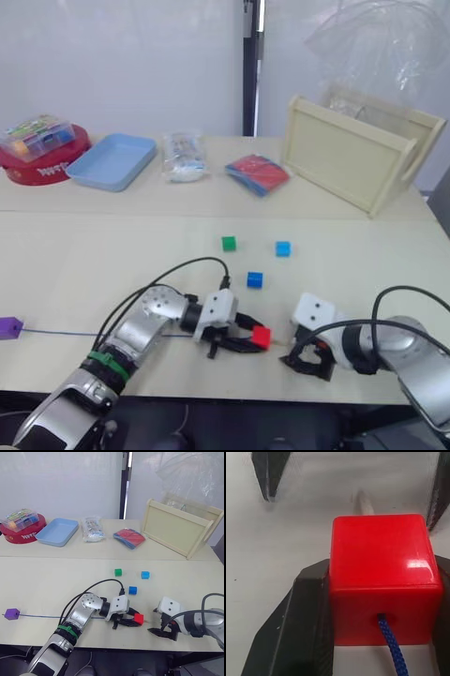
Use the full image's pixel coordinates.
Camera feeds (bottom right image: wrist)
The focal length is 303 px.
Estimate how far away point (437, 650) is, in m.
0.081
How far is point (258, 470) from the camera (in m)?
0.129
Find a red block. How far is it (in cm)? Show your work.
Location: (385, 578)
Edge pixels: (329, 581), (441, 579)
Apparent size = √((441 - 329)² + (581 - 579)²) = 112 px
Real size ≈ 2.9 cm
Distance from the camera = focal length × real size / apparent size = 303 × 2.9 / 112 = 7.8 cm
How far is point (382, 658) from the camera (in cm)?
8.9
